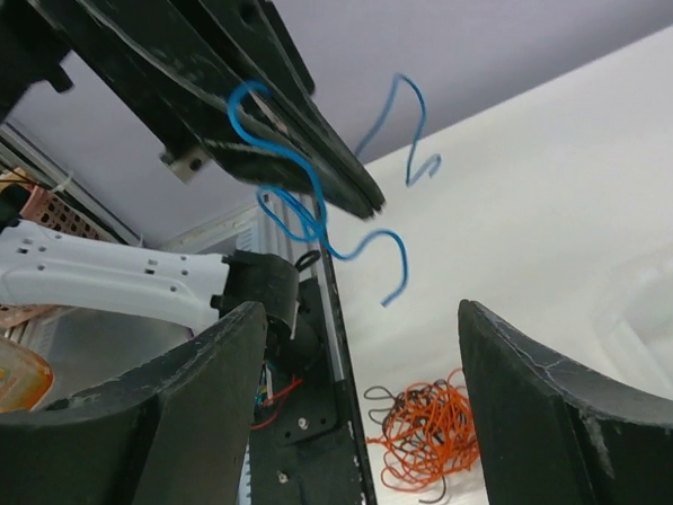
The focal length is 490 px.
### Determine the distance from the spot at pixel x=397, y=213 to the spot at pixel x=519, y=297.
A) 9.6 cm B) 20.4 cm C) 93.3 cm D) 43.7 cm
B)

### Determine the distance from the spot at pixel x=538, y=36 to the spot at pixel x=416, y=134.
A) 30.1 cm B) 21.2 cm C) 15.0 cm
B)

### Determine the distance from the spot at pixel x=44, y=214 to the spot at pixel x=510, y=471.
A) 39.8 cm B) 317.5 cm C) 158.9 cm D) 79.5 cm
D)

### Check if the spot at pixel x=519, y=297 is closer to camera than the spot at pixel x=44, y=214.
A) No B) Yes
B)

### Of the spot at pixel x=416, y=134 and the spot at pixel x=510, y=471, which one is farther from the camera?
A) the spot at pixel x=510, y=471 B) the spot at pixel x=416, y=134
B)

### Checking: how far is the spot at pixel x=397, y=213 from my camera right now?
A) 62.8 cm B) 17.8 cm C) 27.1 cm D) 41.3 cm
A)

